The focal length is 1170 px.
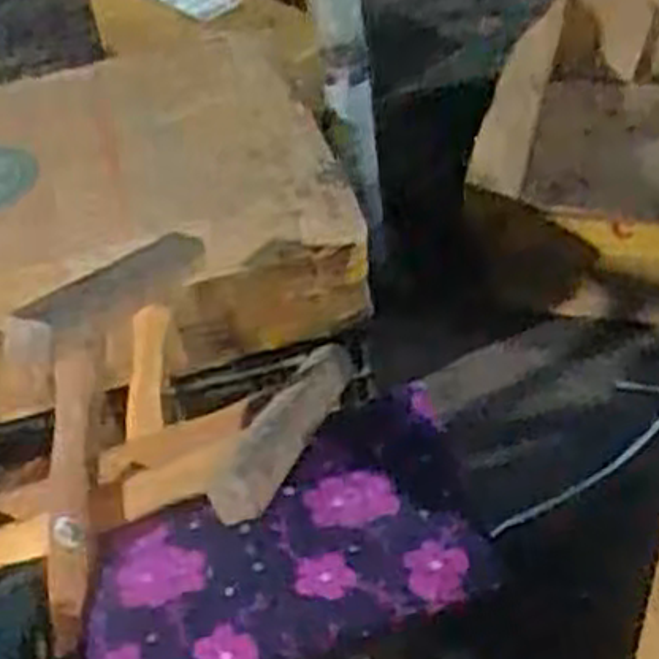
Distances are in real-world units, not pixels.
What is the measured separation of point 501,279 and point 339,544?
1.835 feet

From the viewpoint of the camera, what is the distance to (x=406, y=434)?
2.829ft

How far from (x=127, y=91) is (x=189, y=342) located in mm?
311

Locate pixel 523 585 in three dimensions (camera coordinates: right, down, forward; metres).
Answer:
(0.164, 0.216, 0.960)

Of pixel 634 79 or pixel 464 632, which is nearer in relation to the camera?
pixel 464 632

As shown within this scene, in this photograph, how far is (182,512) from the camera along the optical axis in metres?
0.816

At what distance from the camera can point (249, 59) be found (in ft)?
4.114

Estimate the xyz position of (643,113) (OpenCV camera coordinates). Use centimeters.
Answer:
(45.4, -30.9, 170.4)

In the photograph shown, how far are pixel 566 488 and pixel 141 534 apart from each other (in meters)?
0.446

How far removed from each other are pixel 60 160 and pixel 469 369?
18.24 inches

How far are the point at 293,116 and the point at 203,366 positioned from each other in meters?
0.256

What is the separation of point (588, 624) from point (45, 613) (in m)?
0.420

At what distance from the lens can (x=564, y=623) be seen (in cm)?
91.8

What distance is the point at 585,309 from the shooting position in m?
1.276

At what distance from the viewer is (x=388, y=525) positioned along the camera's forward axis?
0.794m

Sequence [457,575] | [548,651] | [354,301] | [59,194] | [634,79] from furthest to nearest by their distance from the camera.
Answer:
[634,79] → [59,194] → [354,301] → [548,651] → [457,575]

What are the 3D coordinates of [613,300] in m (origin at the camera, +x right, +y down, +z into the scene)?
(0.311, -0.032, 1.271)

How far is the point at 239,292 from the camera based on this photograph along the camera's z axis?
1034mm

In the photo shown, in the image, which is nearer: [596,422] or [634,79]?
[596,422]

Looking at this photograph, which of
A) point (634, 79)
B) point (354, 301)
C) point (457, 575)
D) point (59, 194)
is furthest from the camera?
point (634, 79)

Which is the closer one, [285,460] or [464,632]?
[285,460]

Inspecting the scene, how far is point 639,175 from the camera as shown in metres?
1.491

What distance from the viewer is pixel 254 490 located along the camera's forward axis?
69.3 cm
